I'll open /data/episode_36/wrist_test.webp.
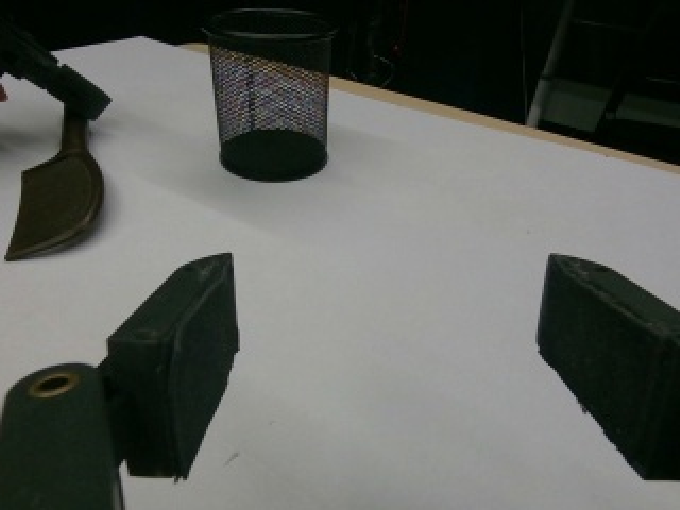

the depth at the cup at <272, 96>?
Somewhere near 29.5 cm.
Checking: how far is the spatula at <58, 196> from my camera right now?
The camera is 28.4 cm from the spatula at <58, 196>.
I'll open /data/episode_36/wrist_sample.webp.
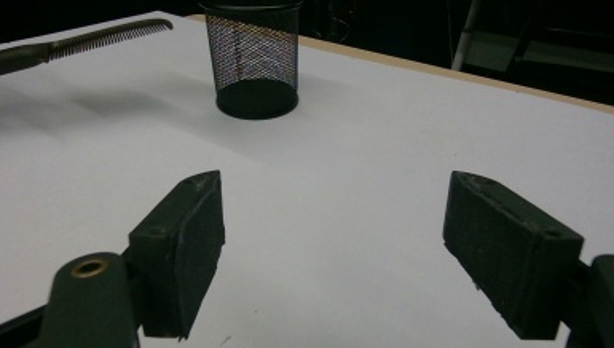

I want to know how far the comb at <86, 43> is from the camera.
The depth is 29.9 cm.
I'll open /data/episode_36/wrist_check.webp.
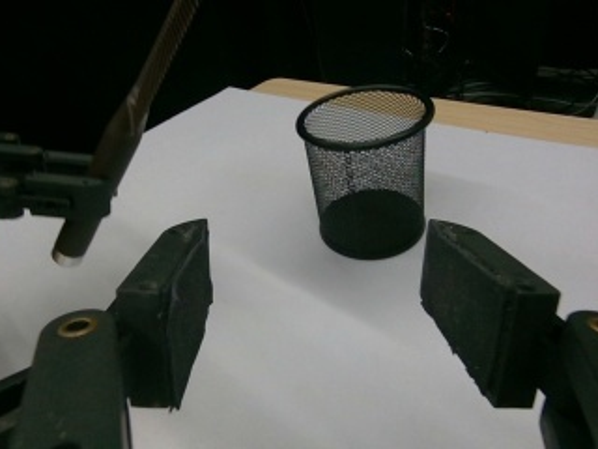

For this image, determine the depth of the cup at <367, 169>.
Depth: 25.2 cm.
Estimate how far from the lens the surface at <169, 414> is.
The depth is 23.2 cm.
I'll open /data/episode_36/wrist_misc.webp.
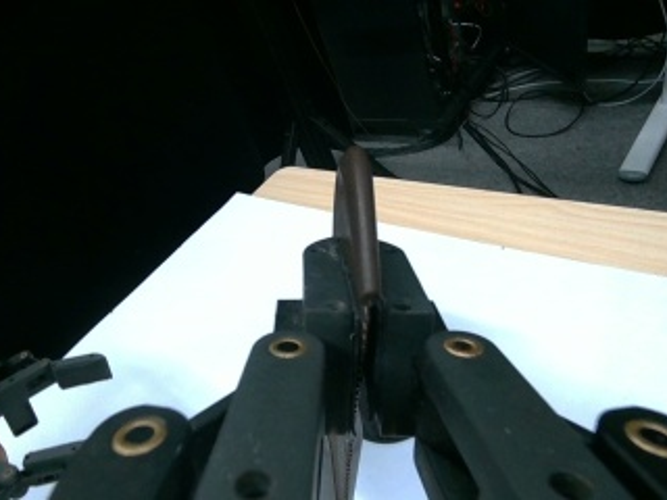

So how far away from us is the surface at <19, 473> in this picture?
About 26.3 cm.
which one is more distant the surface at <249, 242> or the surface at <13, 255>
The surface at <13, 255> is further.
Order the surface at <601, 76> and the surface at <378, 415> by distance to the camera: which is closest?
The surface at <378, 415>, by the look of it.
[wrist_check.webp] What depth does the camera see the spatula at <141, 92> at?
That's 19.2 cm.
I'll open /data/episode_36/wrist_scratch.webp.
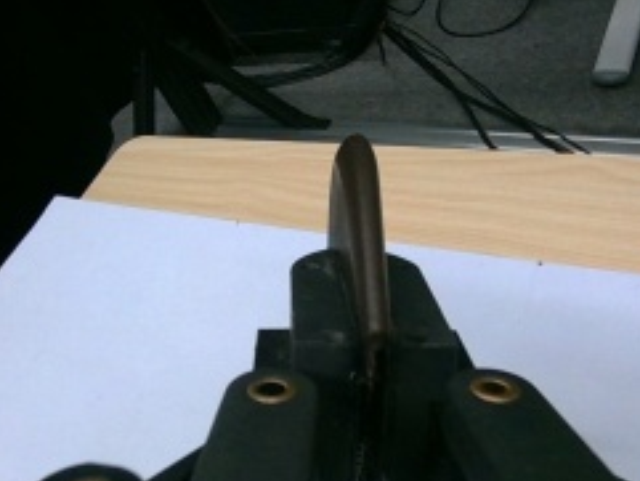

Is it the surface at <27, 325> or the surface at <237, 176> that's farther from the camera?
The surface at <237, 176> is more distant.
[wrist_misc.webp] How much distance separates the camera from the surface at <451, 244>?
About 45.2 cm.
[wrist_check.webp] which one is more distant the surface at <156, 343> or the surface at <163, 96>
I'd go with the surface at <163, 96>.
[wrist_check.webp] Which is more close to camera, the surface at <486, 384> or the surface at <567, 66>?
Looks like the surface at <486, 384>.
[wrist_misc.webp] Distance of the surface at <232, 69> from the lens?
About 152.1 cm from the camera.
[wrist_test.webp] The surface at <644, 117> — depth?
Maybe 137.1 cm.
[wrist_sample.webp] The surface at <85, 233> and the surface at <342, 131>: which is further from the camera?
the surface at <342, 131>
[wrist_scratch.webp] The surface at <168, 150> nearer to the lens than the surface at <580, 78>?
Yes
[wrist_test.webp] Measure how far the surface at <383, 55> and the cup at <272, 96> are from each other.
I'd say 183.6 cm.
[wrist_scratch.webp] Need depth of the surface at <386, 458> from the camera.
It's roughly 8.4 cm from the lens.
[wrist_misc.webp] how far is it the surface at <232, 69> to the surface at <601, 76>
~133.4 cm
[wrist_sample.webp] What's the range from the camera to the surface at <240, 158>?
27.4 cm from the camera.
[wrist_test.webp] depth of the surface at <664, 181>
Maybe 36.7 cm.
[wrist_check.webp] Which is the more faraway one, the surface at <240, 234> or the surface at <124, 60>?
Farther: the surface at <124, 60>
